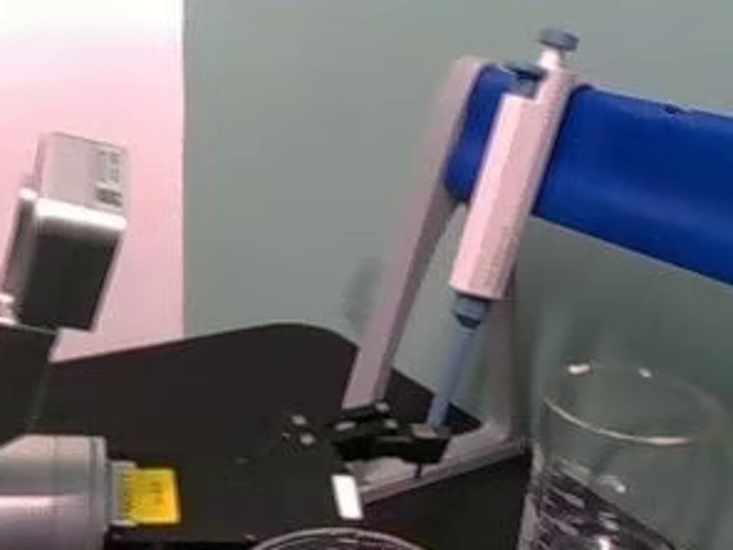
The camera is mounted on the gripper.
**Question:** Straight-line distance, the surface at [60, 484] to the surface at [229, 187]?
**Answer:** Roughly 27.9 in.

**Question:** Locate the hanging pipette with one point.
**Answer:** [501, 211]

